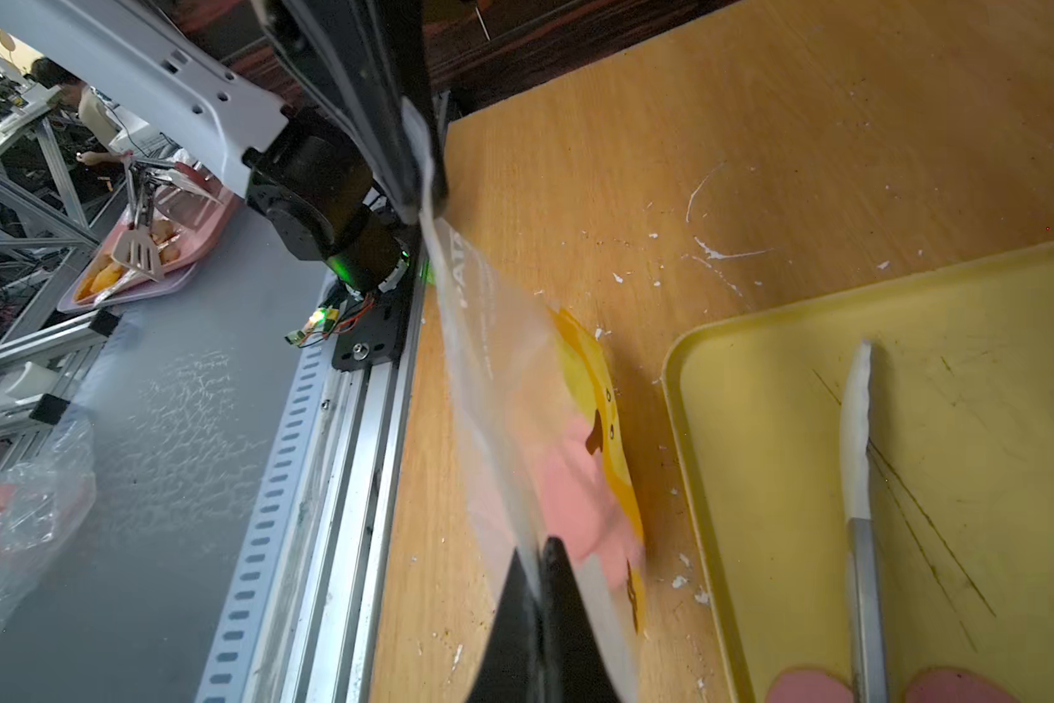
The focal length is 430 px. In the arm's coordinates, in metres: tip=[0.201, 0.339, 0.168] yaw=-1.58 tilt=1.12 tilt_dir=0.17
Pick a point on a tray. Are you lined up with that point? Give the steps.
Tray: at (680, 365)
Spot straight below the gripper: (633, 611)
Error right in the image: about 0.046 m
Error up in the image: about 0.124 m
Image right, in the arm's axes = (cos(yaw), sin(yaw)) = (cos(-1.58), sin(-1.58)) = (-0.009, -1.000)
Image up, in the arm's axes = (-sin(yaw), cos(yaw)) = (1.000, -0.009)
Move = error right * image right + error up * image up = 0.046 * (-0.009, -1.000) + 0.124 * (1.000, -0.009) = (0.124, -0.047) m
Goal = tip + move = (0.201, 0.339) + (0.124, -0.047) = (0.325, 0.292) m
Length of the move = sqrt(0.124^2 + (-0.047)^2) = 0.133 m
Lined up (within 0.02 m)? 0.133 >= 0.02, so no
